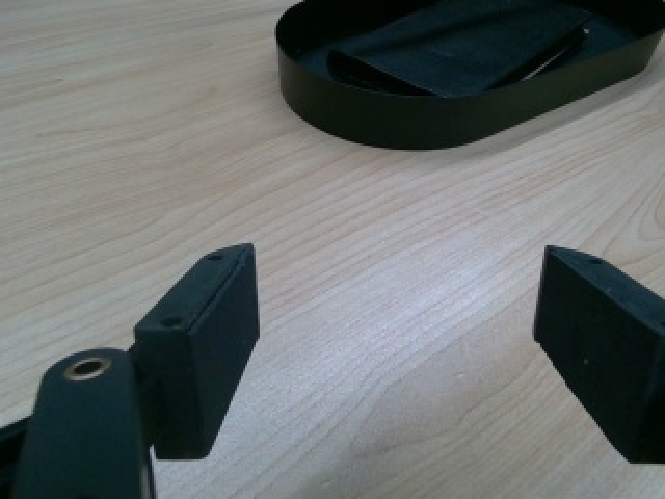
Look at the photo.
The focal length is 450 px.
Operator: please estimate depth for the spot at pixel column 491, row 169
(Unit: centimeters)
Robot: 22.8 centimeters
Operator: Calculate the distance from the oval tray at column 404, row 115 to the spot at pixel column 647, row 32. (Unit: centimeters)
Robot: 24.4 centimeters
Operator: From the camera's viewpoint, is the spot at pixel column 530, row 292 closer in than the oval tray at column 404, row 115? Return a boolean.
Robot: True
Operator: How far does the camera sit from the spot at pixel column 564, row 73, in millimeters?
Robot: 249 millimeters
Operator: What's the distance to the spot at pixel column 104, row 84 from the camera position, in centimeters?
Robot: 28.1 centimeters
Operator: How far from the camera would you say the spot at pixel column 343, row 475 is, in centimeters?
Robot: 13.0 centimeters
